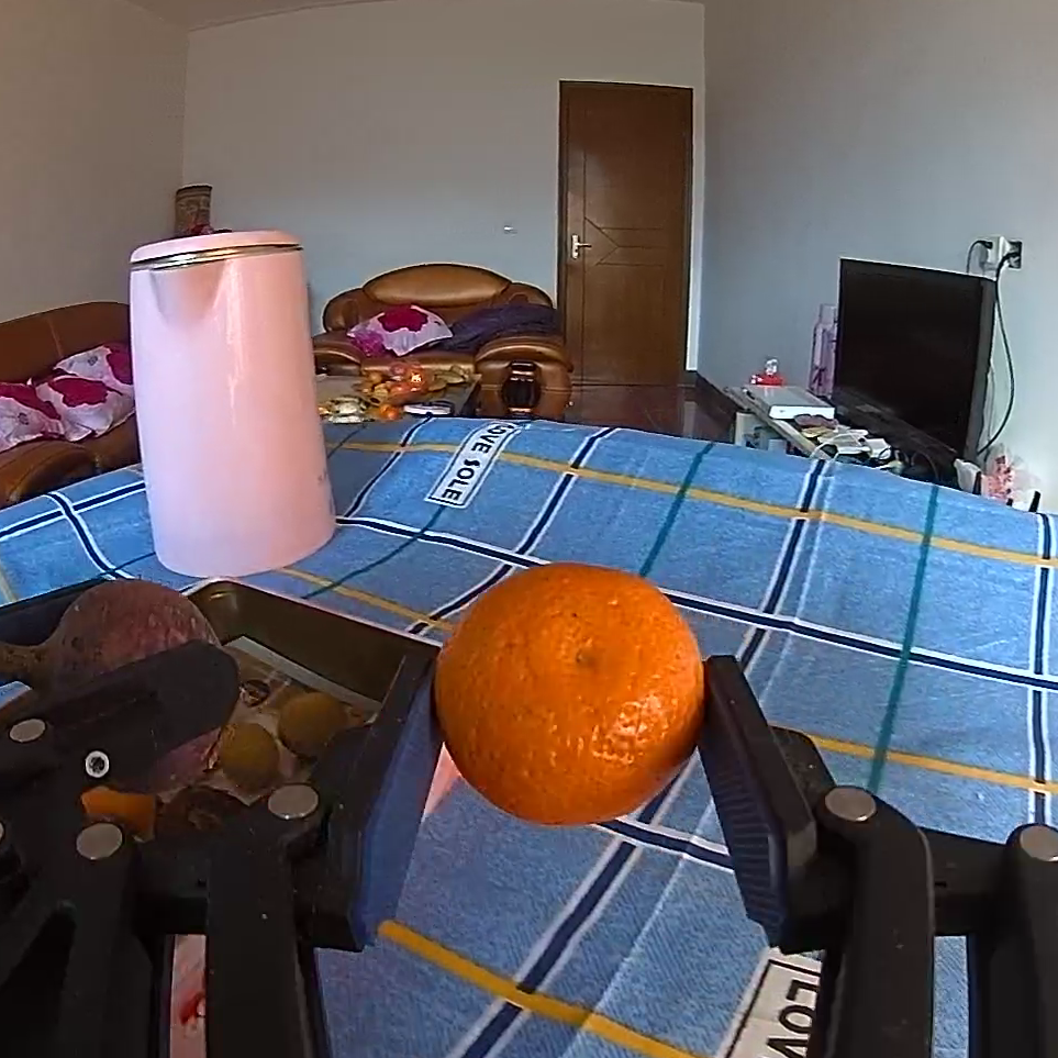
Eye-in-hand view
Input: With the gripper camera view in mind, would the large orange seen at (x=571, y=675) be narrower than 0.073 metres?
A: No B: Yes
Output: B
Input: In this photo, would you say the large orange seen at (x=571, y=675) is down or up from the blue plaid cloth seen at (x=566, y=998)?
A: down B: up
Output: B
Input: To be at the large orange seen at (x=571, y=675), must the blue plaid cloth seen at (x=566, y=998) go farther from the camera or closer to it?
A: farther B: closer
Output: B
